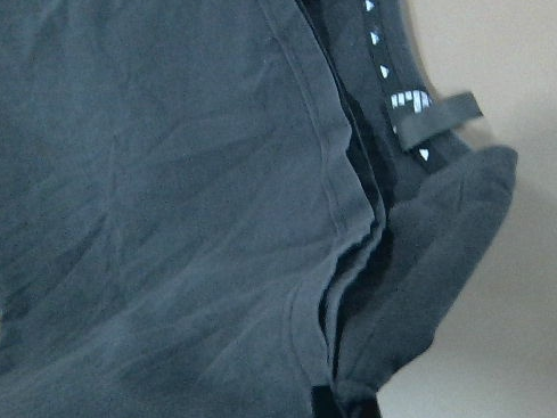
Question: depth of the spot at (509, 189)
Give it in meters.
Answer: 0.223

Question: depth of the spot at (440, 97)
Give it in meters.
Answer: 0.289

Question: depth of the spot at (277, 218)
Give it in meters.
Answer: 0.308

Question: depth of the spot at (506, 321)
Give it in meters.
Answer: 0.271

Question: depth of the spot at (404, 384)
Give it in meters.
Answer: 0.288

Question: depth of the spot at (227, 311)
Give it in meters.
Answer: 0.288

